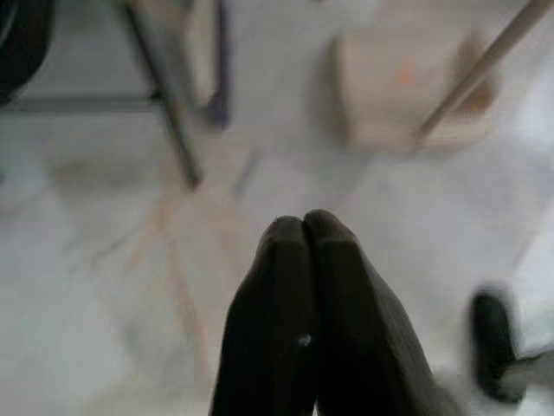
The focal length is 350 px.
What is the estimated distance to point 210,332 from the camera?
2.096ft

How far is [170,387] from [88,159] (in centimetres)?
50.0

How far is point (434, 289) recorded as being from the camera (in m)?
0.621

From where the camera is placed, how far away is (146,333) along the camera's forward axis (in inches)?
25.53

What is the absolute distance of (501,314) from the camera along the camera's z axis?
0.527 m

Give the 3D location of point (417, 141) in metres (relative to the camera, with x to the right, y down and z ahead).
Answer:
(0.219, -0.104, 0.569)

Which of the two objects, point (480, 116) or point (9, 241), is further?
point (9, 241)

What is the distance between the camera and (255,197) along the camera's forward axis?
2.141ft

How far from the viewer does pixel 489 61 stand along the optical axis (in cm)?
34.9

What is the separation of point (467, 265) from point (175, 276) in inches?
20.85

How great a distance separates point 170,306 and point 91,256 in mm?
191

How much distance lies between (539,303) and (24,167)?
109.0cm

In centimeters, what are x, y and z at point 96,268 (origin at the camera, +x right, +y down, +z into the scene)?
(-36.2, 12.1, 67.4)

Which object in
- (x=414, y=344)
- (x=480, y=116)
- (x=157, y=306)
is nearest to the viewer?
(x=414, y=344)

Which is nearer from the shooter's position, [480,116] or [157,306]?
[480,116]

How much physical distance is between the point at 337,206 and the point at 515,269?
0.332 metres

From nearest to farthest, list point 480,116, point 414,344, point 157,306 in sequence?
point 414,344 → point 480,116 → point 157,306

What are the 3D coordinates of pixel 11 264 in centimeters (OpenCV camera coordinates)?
(-56.6, 12.3, 72.3)

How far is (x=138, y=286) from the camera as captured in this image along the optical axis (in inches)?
25.86

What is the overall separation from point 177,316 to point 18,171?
0.524 m

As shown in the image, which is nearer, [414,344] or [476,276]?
[414,344]

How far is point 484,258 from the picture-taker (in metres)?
0.623

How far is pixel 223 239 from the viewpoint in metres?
0.650
